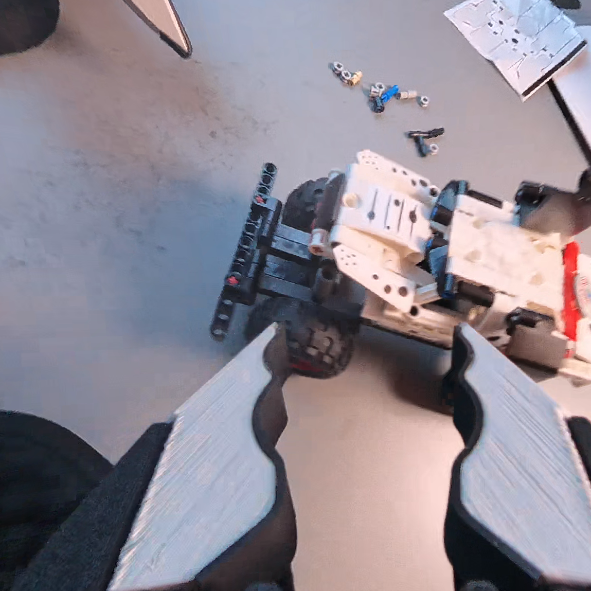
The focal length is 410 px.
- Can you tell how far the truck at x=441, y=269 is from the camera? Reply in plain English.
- 16.4cm.
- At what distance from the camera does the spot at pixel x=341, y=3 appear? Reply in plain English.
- 37.8cm, roughly.
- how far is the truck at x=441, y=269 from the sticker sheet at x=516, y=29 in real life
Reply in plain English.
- About 38.0cm apart.
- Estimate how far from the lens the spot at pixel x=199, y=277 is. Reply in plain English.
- Close to 26.0cm.
